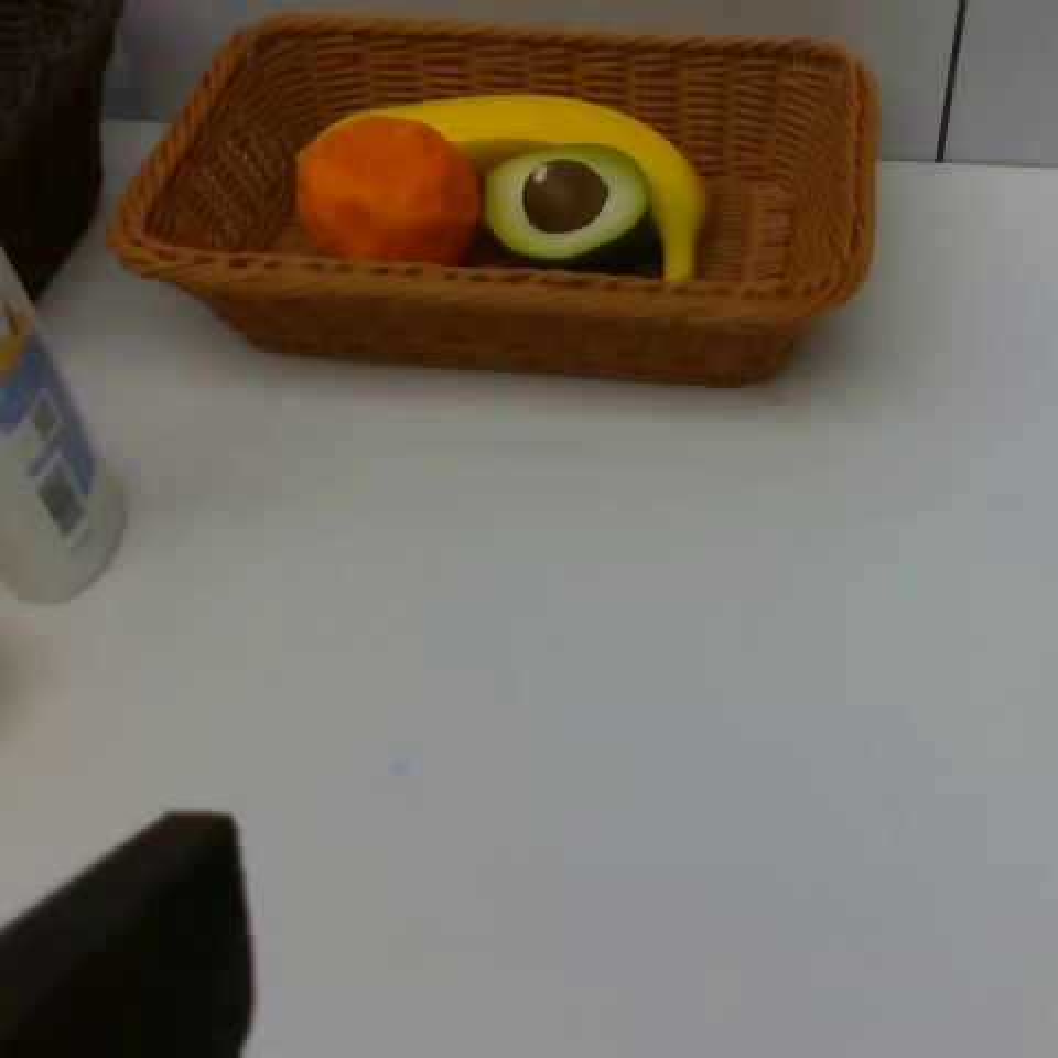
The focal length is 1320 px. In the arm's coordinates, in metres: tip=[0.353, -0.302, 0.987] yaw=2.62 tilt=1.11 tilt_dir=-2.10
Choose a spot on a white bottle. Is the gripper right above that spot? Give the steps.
White bottle: at (60, 501)
Going straight down, the gripper lands: below the image
Offset right in the image ≈ -0.219 m
Offset up in the image ≈ 0.258 m
Image right, in the arm's axes = (cos(yaw), sin(yaw)) = (cos(2.62), sin(2.62)) = (-0.867, 0.498)
Image up, in the arm's axes = (-sin(yaw), cos(yaw)) = (-0.498, -0.867)
Move = offset right × image right + offset up × image up = -0.219 × (-0.867, 0.498) + 0.258 × (-0.498, -0.867) = (0.061, -0.333) m
Goal = tip + move = (0.353, -0.302) + (0.061, -0.333) = (0.414, -0.635) m
Distance to move = √(0.061² + (-0.333)²) = 0.339 m
Lined up (within 0.02 m)? 0.339 ≥ 0.02, so no
